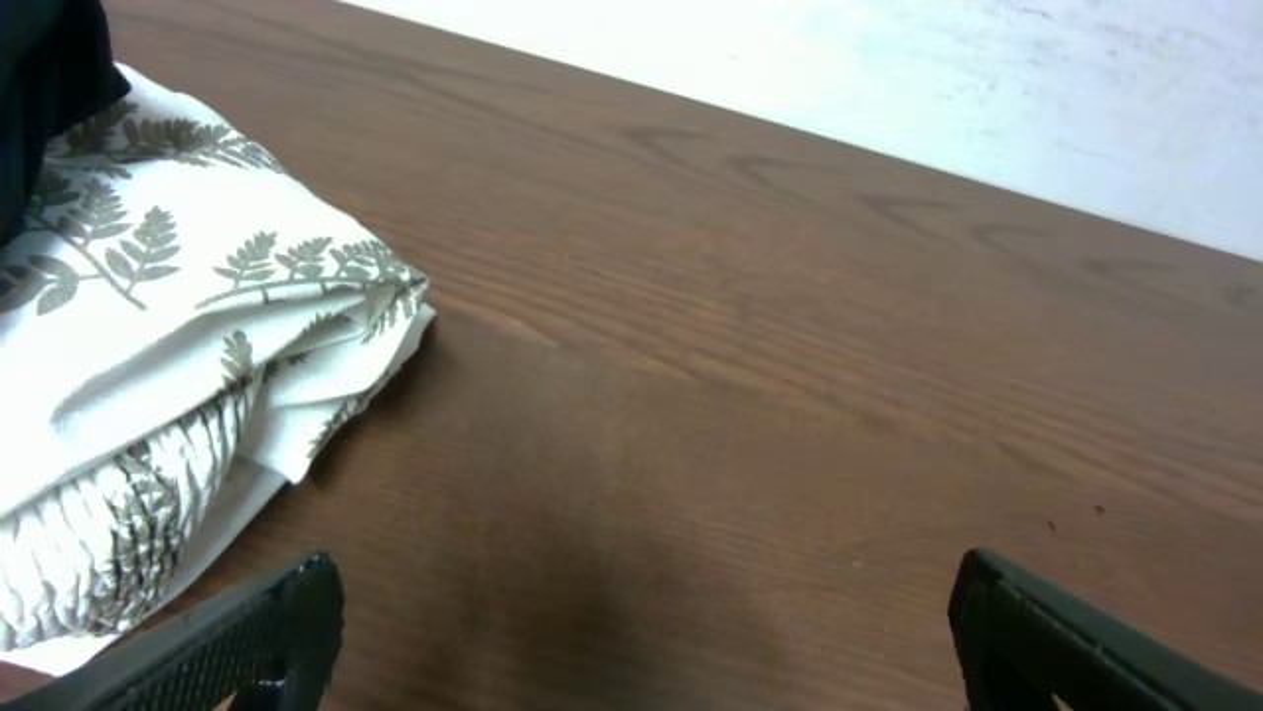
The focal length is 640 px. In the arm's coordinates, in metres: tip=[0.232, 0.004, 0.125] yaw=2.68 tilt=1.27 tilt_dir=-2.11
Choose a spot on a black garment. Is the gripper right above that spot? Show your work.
Black garment: at (64, 81)
Spot straight below the gripper: below the image
Offset right in the image ~ -0.146 m
Offset up in the image ~ 0.115 m
Image right, in the arm's axes = (cos(yaw), sin(yaw)) = (cos(2.68), sin(2.68)) = (-0.895, 0.445)
Image up, in the arm's axes = (-sin(yaw), cos(yaw)) = (-0.445, -0.895)
Move = offset right * image right + offset up * image up = -0.146 * (-0.895, 0.445) + 0.115 * (-0.445, -0.895) = (0.079, -0.168) m
Goal = tip + move = (0.232, 0.004) + (0.079, -0.168) = (0.311, -0.164) m
Length of the move = sqrt(0.079**2 + (-0.168)**2) = 0.186 m
Lined up (within 0.02 m)? 0.186 >= 0.02, so no
